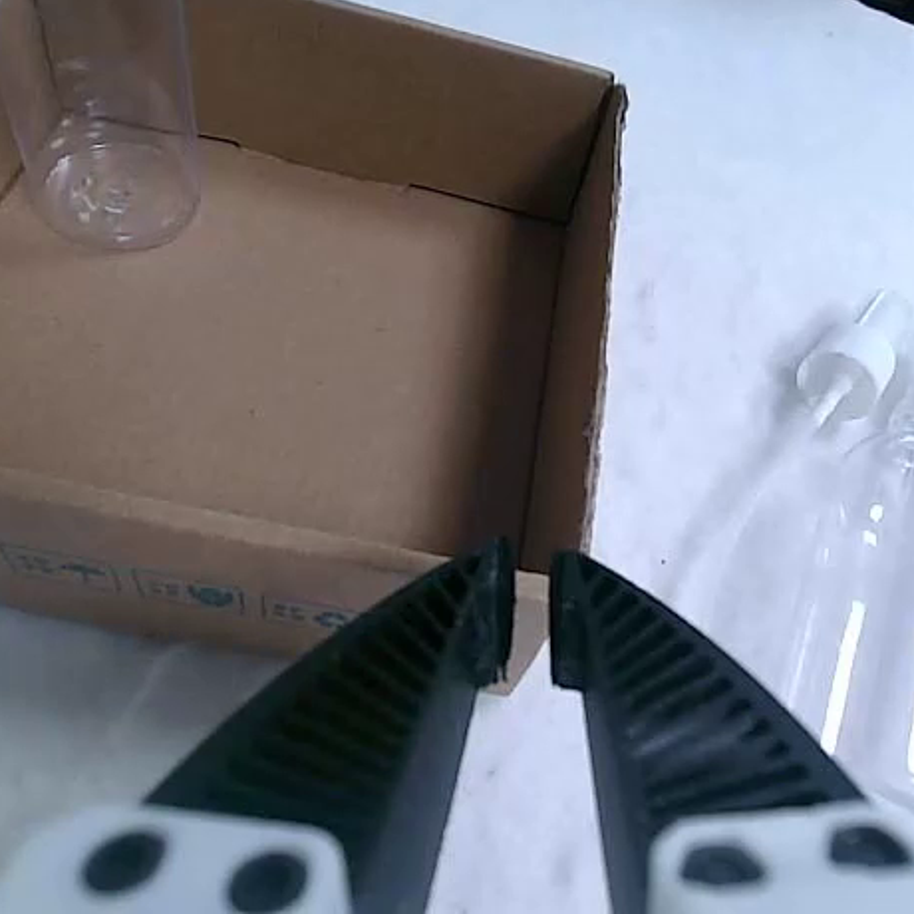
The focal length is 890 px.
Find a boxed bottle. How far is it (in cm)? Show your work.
Location: (104, 100)
Edges: (6, 109), (190, 92)
Size in pixels = √((190 - 6)² + (109 - 92)²) = 185 px
Actual size ≈ 5.3 cm
Distance from the camera = focal length · actual size / size in pixels = 890 · 5.3 / 185 = 25.5 cm
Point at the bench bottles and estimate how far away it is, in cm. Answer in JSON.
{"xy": [909, 618], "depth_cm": 26.3}
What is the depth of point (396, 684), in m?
0.10
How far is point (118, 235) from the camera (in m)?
0.29
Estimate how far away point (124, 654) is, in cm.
21.8
